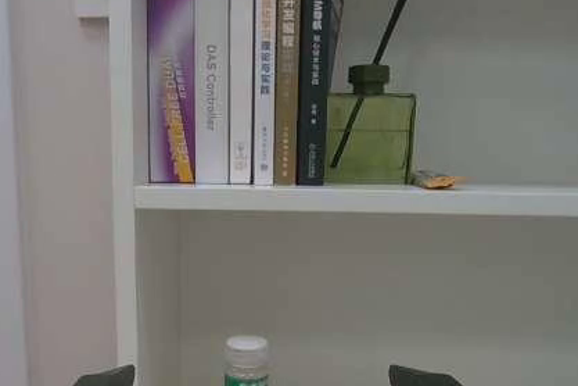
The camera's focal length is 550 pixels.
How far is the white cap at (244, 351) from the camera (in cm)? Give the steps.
Physical size ≈ 3.8 cm
Edge pixels: (226, 351), (268, 351)
Size in the image = 268 - 226 = 42 px
Distance from the camera = focal length · physical size / size in the image = 550 · 3.8 / 42 = 49.8 cm
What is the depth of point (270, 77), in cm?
47.8
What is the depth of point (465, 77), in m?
0.647
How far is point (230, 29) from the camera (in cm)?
47.5
